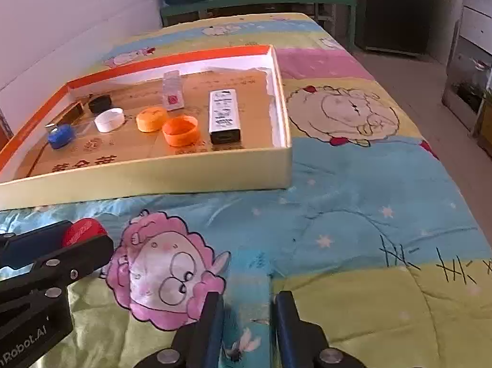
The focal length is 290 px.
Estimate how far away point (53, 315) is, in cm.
8.4
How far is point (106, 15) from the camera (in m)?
0.547
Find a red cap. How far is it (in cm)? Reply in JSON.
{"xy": [88, 228], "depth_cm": 16.0}
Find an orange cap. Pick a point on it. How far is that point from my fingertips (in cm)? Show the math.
Where the fingertips would meet: at (254, 304), depth ≈ 12.9 cm
Orange cap: at (181, 131), depth ≈ 23.9 cm
Ahead = object depth − fingertip depth = 23.9 − 12.9 = 11.0 cm
Right of the fingertips ≈ -6.2 cm
Down from the fingertips ≈ -11.7 cm
Total distance = √(ahead² + right² + down²) = √(11.0² + (-6.2)² + (-11.7)²) = 17.2 cm
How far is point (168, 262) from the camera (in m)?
0.163
